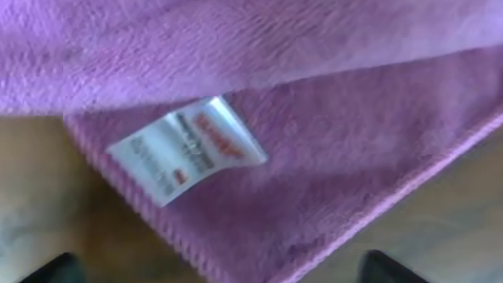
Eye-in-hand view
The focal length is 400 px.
[request] Before I do anything, I need to know how wide the small white tag at (x=198, y=141) is. Use m.
[reply] 0.021
[request] longest dimension the small white tag at (x=198, y=141)
Use m.
[reply] 0.033
[request] Distance of the small white tag at (x=198, y=141) from the lens? Use m.
[reply] 0.108
